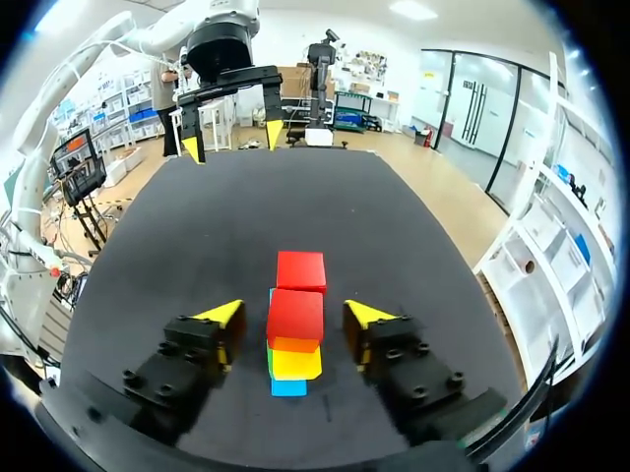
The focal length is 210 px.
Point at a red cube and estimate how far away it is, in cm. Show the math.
Pixel: (300, 269)
Opposite edges: (278, 270), (324, 273)
Size in pixels = √((324 - 278)² + (273 - 270)²) = 46 px
Physical size ≈ 2.9 cm
Distance = focal length × physical size / size in pixels = 210 × 2.9 / 46 = 13.2 cm
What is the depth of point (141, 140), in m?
3.260
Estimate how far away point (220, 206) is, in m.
0.368
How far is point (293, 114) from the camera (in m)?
3.218
